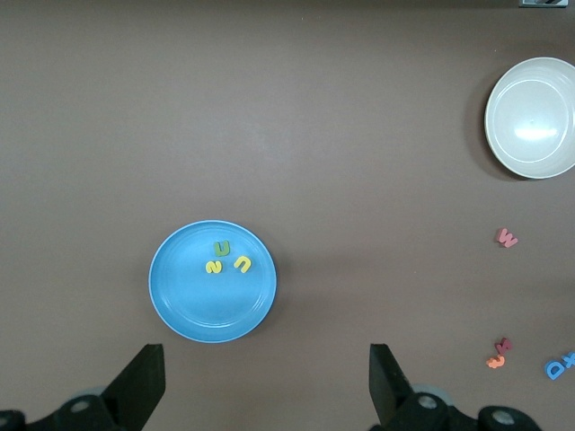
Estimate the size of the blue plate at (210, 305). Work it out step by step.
True span ~ 19.8 cm
Opposite edges: (149, 281), (276, 281)
Span in the image = 276 - 149 = 127 px
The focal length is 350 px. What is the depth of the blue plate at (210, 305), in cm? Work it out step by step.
Depth = focal length * true span / span in the image = 350 * 19.8 / 127 = 54.6 cm
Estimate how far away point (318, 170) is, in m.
0.571
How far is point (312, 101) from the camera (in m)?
0.562
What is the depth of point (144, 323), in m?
0.567
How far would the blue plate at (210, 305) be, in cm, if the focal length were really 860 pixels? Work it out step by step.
Depth = focal length * true span / span in the image = 860 * 19.8 / 127 = 134.1 cm
